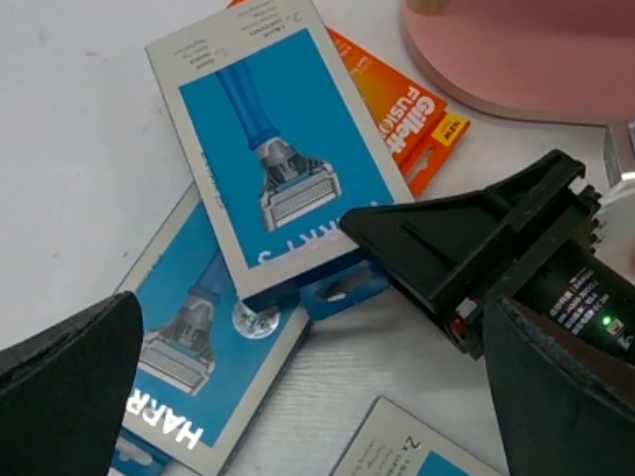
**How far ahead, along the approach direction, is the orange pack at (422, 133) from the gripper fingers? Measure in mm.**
259 millimeters

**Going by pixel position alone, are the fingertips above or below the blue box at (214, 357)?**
above

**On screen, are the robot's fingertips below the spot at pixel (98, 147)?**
yes

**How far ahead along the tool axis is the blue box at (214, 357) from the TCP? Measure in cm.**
10.2 centimeters

